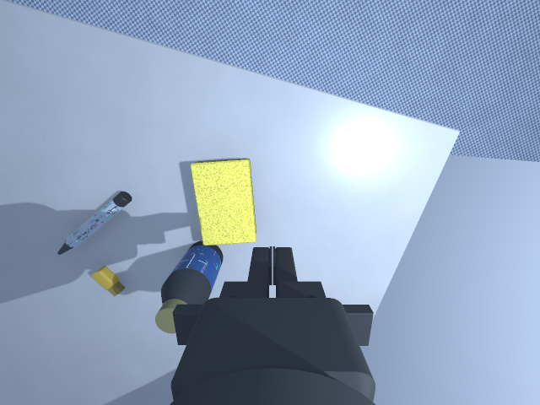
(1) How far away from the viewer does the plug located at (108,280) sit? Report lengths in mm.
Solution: Approximately 322 mm.
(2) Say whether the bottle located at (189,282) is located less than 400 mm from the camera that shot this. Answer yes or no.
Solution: yes
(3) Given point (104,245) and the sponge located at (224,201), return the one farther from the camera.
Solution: Looks like point (104,245).
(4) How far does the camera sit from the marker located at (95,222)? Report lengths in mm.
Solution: Approximately 296 mm.
